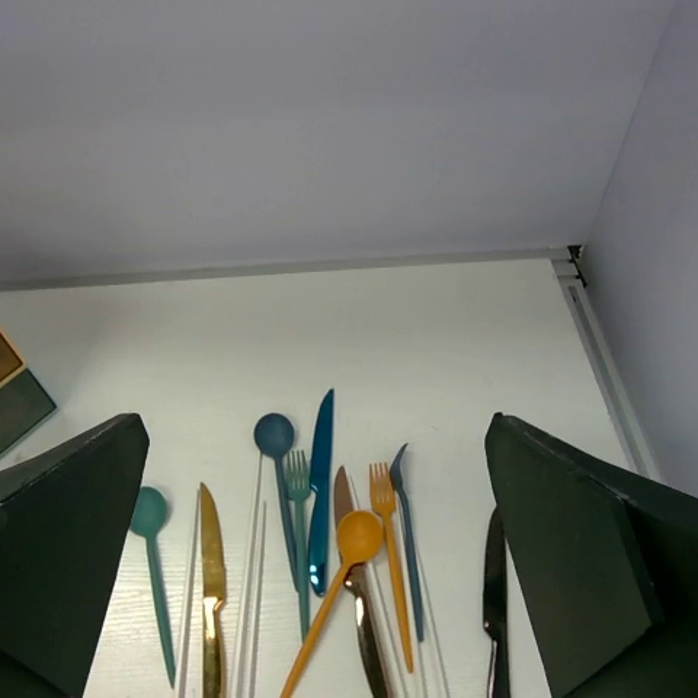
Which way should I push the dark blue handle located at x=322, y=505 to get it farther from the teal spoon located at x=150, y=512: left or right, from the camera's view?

Right

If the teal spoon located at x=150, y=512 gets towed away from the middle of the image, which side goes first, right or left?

Left

